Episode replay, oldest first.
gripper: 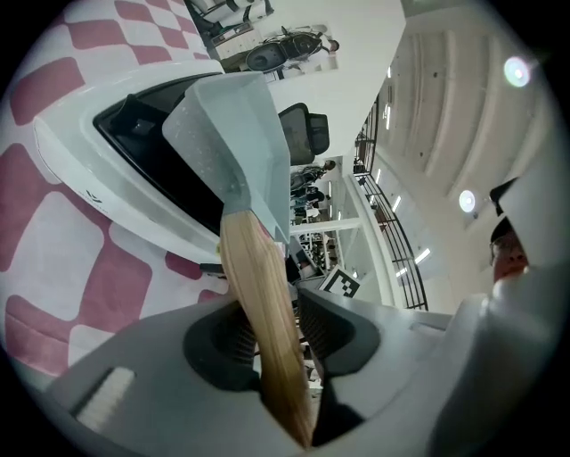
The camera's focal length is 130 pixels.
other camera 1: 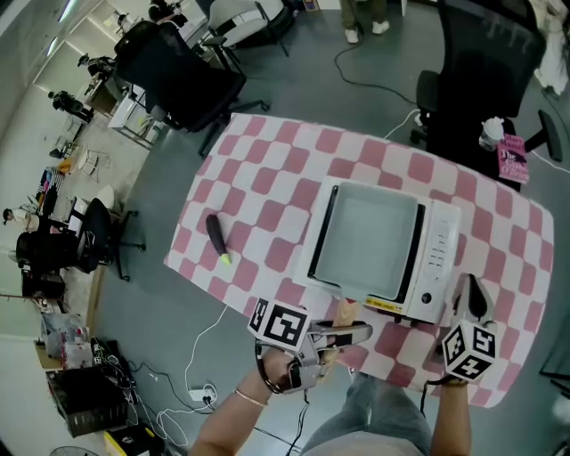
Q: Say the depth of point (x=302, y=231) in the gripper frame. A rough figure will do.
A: approximately 437cm
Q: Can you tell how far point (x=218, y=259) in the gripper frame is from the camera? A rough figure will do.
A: approximately 14cm
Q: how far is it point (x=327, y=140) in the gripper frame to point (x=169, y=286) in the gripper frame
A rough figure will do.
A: approximately 132cm
